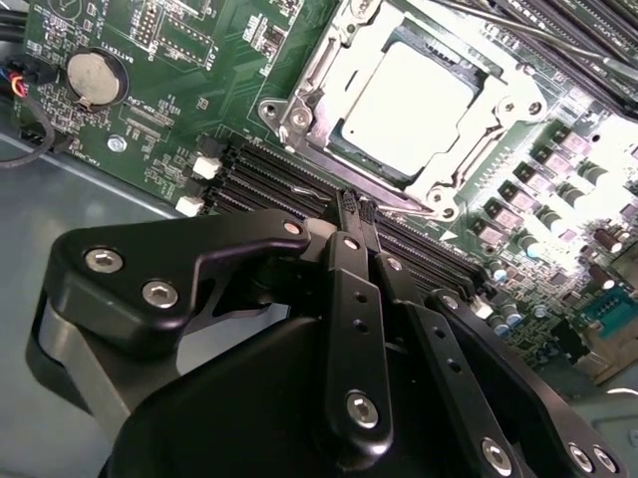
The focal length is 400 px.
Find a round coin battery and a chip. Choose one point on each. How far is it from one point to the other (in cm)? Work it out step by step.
Round coin battery: pixel (95, 76), depth ≈ 15.3 cm
Chip: pixel (404, 105), depth ≈ 15.4 cm
Gap in the image plane ≈ 12.2 cm
Depth gap = 15.4 - 15.3 = 0.1 cm
Straight-line distance = √(gap in the image plane² + depth gap²) = √(12.2² + 0.1²) = 12.2 cm
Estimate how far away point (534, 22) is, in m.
0.144
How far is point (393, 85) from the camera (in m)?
0.151
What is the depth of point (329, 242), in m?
0.121
